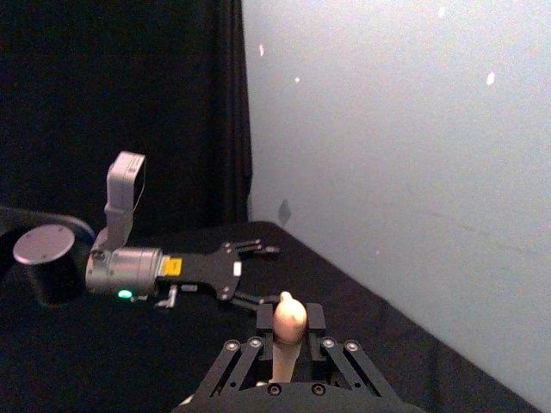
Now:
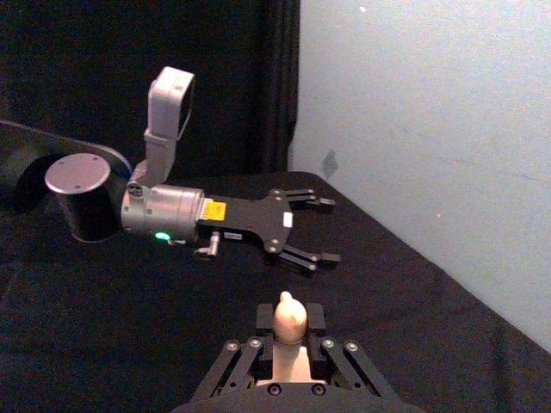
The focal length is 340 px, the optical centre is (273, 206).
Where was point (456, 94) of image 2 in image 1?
[376, 148]
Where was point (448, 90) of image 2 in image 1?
[369, 146]
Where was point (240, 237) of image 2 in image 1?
[195, 288]
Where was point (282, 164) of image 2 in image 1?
[242, 214]
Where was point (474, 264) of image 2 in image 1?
[410, 292]
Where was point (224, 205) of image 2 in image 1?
[180, 261]
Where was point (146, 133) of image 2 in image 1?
[106, 207]
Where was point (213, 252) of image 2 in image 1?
[172, 304]
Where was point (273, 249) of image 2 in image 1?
[224, 296]
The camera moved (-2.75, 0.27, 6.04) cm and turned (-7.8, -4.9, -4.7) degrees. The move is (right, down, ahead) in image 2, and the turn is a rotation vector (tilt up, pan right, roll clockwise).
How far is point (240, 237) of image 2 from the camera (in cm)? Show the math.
Match in image 1: (195, 288)
Lens distortion: small
Corrected for the turn = (195, 288) rotated by (7.8, 4.9, 4.7) degrees = (222, 234)
Shift in x = 222 - 240 = -18 px
Pixels from centre = 222 - 273 = -51 px
Depth = (focal length × move right - pixels from centre × move ahead) / shift = (340 × (-2.75) - (-51) × 6.04) / (-18) = (-935 - (-308.04)) / (-18) = -626.96 / (-18) = 34.8 cm
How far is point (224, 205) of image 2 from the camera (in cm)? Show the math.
Match in image 1: (180, 261)
Lens distortion: small
Corrected for the turn = (180, 261) rotated by (7.8, 4.9, 4.7) degrees = (209, 207)
Shift in x = 209 - 224 = -15 px
Pixels from centre = 209 - 273 = -64 px
Depth = (focal length × move right - pixels from centre × move ahead) / shift = (340 × (-2.75) - (-64) × 6.04) / (-15) = (-935 - (-386.56)) / (-15) = -548.44 / (-15) = 36.6 cm
